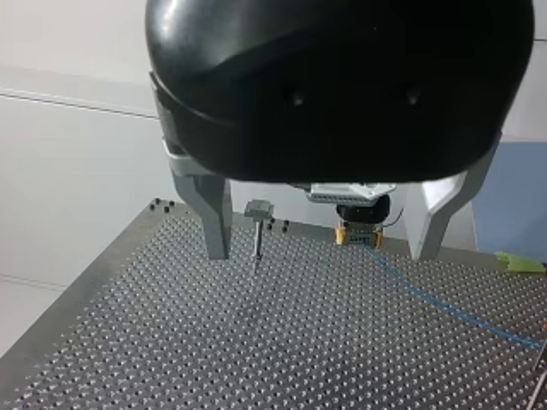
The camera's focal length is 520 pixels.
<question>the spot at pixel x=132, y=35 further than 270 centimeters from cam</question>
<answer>no</answer>
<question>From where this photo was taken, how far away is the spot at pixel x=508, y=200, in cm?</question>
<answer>124.8 centimeters</answer>
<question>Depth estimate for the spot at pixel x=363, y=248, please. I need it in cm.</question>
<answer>98.3 centimeters</answer>
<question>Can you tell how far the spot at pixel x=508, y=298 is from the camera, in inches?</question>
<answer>34.4 inches</answer>
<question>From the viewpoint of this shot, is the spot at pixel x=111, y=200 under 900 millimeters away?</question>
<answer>no</answer>
